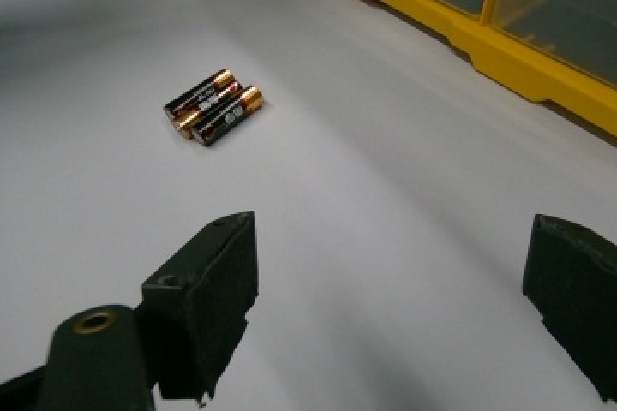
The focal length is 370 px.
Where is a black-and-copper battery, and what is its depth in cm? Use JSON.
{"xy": [235, 110], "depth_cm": 23.4}
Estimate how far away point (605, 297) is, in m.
0.072
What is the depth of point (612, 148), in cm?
21.5
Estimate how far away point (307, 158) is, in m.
0.220
